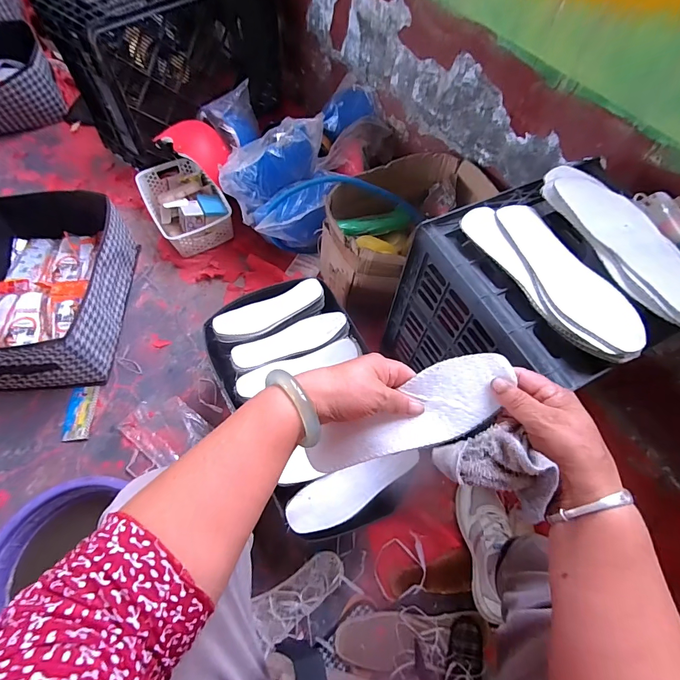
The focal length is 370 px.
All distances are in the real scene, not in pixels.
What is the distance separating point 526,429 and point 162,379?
2.597ft

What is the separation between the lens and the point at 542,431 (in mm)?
310

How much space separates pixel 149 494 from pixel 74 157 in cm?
147.1

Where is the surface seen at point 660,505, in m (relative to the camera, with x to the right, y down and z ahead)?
(0.664, 0.343, 0.772)

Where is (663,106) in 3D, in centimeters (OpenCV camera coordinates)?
(49.0, -35.4, 56.4)

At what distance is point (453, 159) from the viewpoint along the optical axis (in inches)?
35.42

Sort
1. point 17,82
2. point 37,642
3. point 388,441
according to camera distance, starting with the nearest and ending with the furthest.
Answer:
point 37,642, point 388,441, point 17,82

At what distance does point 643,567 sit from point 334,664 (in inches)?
23.43

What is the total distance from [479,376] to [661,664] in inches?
8.70

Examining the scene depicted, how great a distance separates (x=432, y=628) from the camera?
2.149 ft

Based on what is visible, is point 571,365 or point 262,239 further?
point 262,239

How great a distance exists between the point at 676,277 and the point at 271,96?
1.439 m

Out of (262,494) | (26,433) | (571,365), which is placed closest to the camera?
(262,494)

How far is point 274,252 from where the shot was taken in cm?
109.3

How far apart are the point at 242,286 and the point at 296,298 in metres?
0.301

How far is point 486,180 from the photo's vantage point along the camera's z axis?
2.887 ft

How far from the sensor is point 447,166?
913 millimetres

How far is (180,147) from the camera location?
0.998 metres

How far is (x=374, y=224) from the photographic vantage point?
0.880 m

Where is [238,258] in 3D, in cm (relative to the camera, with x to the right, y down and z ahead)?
(-28.3, -22.8, 104.0)

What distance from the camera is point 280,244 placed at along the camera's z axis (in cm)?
100.6

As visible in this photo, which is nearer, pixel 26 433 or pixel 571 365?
pixel 571 365

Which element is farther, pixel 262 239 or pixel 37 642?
pixel 262 239
